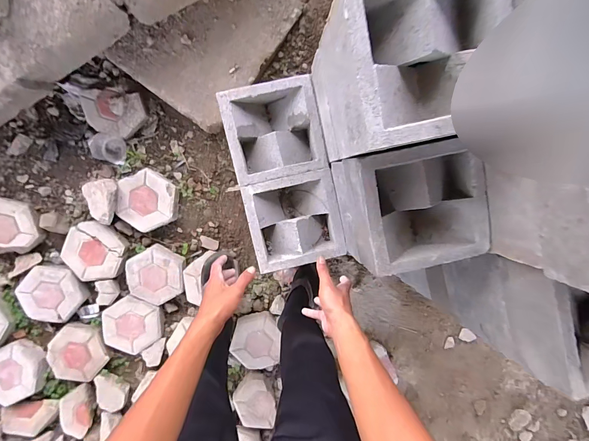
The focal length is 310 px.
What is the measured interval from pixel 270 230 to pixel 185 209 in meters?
0.55

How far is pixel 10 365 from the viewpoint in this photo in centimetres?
110.7

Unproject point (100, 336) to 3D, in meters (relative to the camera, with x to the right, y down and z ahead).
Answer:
(-0.706, 0.424, 1.143)

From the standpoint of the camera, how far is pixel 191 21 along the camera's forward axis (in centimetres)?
98.9

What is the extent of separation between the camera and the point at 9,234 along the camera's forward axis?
42.41 inches

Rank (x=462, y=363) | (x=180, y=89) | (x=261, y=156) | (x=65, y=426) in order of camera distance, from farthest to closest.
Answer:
(x=462, y=363) → (x=65, y=426) → (x=180, y=89) → (x=261, y=156)

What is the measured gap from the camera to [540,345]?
484 millimetres

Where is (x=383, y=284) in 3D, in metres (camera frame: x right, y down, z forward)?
(0.348, 0.250, 1.234)

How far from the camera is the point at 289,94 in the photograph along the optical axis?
67.7 cm

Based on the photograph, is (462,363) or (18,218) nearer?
(18,218)

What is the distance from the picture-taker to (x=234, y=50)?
3.315 feet

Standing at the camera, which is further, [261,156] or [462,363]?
[462,363]

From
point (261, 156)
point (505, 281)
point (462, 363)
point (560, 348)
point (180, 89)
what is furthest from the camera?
point (462, 363)

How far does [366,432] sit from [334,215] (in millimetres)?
413

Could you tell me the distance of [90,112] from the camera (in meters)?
1.07

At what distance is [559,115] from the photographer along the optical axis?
1.637 ft

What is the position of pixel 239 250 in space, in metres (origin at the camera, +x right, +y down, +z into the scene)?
(-0.210, 0.113, 1.195)

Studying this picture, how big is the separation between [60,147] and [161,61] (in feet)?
1.57

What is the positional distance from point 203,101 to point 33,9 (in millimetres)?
467

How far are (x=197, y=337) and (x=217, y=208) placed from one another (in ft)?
2.51

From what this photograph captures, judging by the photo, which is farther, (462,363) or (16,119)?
(462,363)

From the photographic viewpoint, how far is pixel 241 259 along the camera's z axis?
1.19 metres

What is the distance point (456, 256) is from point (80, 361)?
129.7 cm
